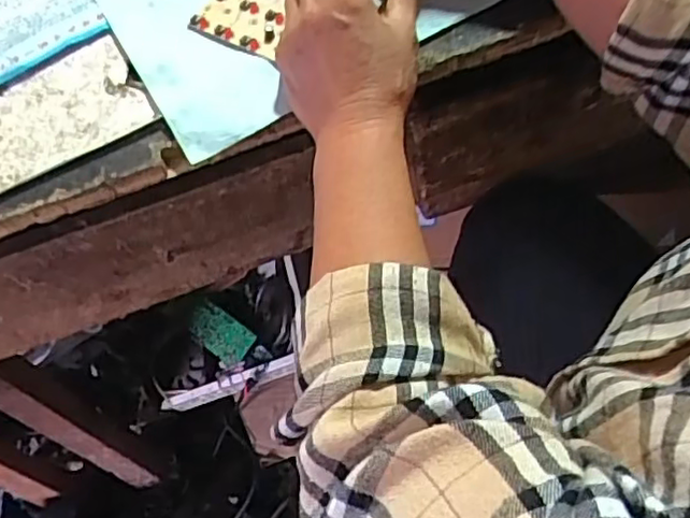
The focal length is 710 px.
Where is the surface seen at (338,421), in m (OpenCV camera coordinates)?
(-0.003, 0.072, 0.312)

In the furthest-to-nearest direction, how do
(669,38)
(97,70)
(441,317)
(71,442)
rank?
(71,442) > (97,70) > (669,38) > (441,317)

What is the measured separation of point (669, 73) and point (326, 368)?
0.28 meters

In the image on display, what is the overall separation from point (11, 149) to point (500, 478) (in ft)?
1.30

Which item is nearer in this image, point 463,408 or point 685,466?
point 685,466

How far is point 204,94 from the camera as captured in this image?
18.68 inches

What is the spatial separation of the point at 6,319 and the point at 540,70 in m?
0.47

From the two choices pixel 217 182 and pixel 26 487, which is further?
pixel 26 487

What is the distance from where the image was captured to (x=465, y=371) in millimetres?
349

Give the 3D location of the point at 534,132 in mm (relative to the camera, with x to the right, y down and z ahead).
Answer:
(158, -105, 593)

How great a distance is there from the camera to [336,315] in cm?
34.8

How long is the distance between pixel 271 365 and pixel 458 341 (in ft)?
1.94

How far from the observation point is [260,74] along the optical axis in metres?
0.48

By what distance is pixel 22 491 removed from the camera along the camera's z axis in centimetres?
94.0

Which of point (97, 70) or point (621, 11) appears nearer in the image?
point (621, 11)

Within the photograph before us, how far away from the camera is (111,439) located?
0.93m

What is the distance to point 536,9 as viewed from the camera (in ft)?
1.54

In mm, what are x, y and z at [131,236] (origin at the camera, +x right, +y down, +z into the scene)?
(-166, -17, 553)

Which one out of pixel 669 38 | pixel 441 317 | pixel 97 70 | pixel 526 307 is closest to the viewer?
pixel 441 317

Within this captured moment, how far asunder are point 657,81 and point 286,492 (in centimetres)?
87.4

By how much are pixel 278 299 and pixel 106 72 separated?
1.638ft

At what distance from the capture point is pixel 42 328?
60.3 centimetres

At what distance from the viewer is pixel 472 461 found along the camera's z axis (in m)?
0.26
